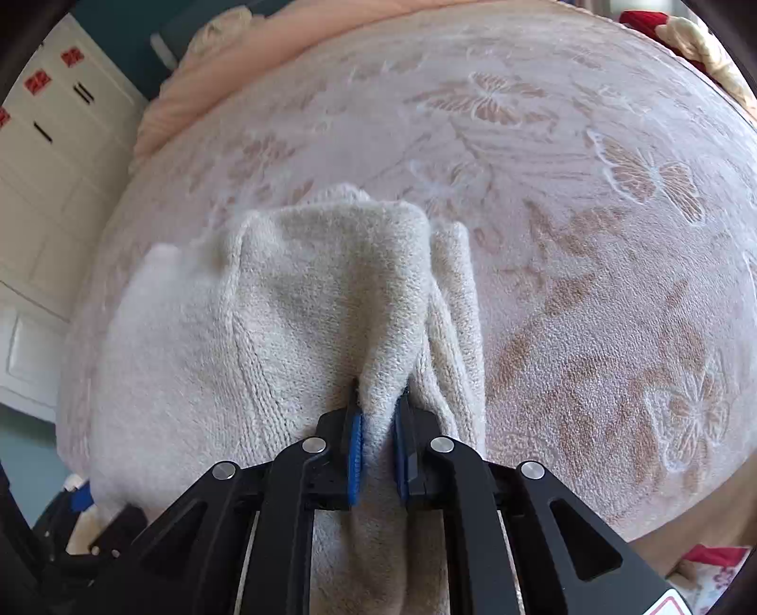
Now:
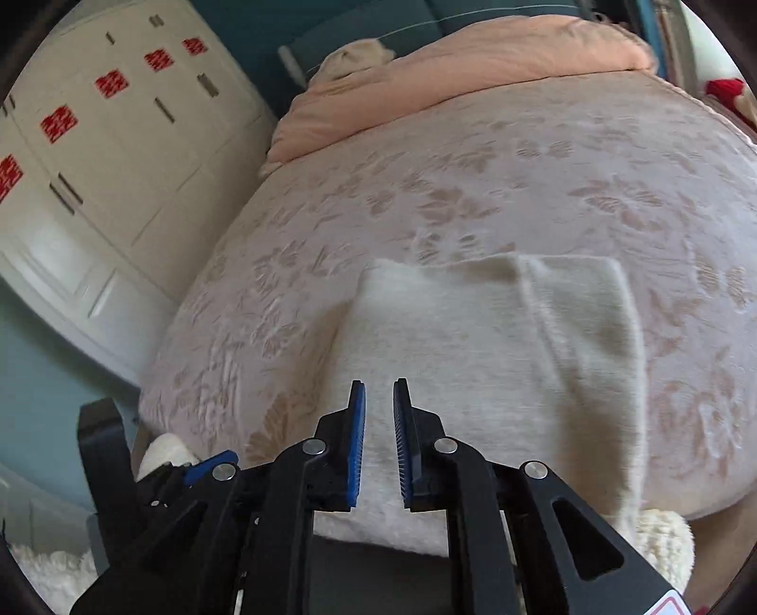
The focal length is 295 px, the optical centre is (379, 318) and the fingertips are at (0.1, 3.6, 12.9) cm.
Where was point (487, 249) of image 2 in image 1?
[281, 196]
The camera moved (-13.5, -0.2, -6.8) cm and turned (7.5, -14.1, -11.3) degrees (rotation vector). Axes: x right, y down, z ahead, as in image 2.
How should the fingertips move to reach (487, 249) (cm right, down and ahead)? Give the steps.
Match in image 1: (281, 196)
Lens distortion: too large to triangulate
Estimated depth ~ 32.6 cm
Right of the camera ~ 12.8 cm
Down from the camera ~ -8.2 cm
Offset = (right, down, depth) - fingertips = (12.8, -8.2, 32.6) - (0.1, 3.6, 12.9) = (12.7, -11.8, 19.7) cm
Would the fingertips close on that exact spot? no
